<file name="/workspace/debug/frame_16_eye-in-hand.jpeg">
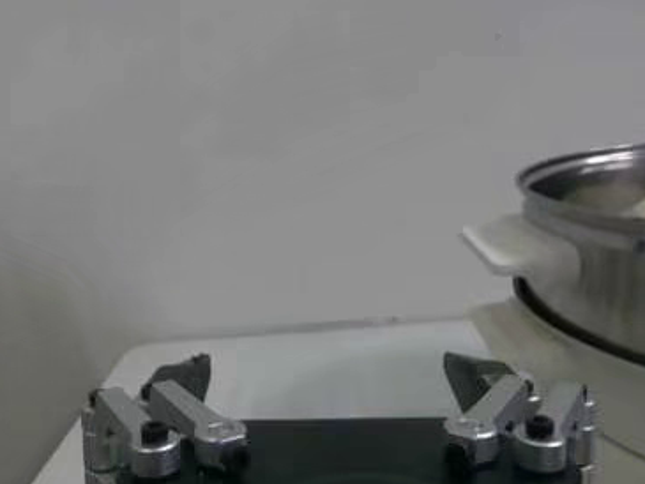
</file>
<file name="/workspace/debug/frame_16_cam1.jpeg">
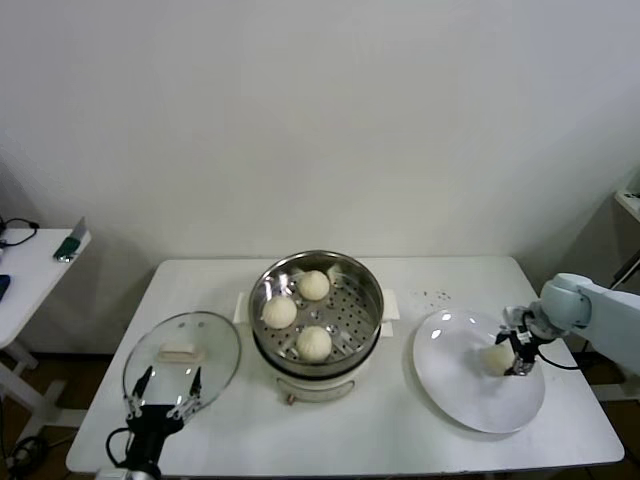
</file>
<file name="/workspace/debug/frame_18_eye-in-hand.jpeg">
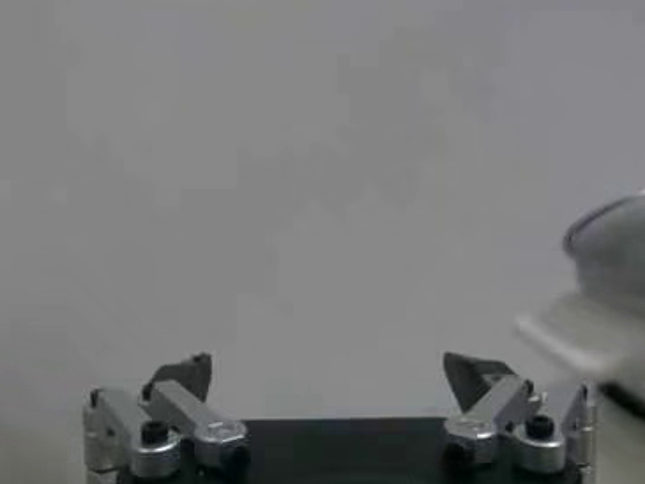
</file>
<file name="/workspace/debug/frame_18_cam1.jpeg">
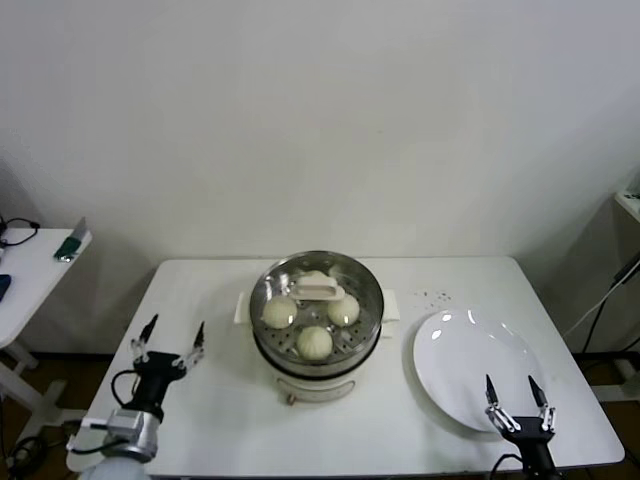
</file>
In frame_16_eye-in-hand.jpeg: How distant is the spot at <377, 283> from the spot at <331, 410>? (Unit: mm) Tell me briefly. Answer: The distance separating the spot at <331, 410> and the spot at <377, 283> is roughly 201 millimeters.
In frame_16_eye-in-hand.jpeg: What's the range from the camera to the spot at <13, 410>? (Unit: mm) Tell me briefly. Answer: The spot at <13, 410> sits 759 millimeters from the camera.
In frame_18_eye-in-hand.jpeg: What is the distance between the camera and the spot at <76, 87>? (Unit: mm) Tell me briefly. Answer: The spot at <76, 87> is at a depth of 566 millimeters.
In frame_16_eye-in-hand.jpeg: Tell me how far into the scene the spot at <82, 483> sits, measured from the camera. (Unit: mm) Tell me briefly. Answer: The estimated depth of the spot at <82, 483> from the camera is 475 millimeters.
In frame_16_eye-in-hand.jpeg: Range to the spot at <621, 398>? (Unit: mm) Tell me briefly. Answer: The z-distance from the camera to the spot at <621, 398> is 296 millimeters.
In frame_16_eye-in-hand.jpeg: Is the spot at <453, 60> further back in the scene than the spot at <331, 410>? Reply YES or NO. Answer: YES
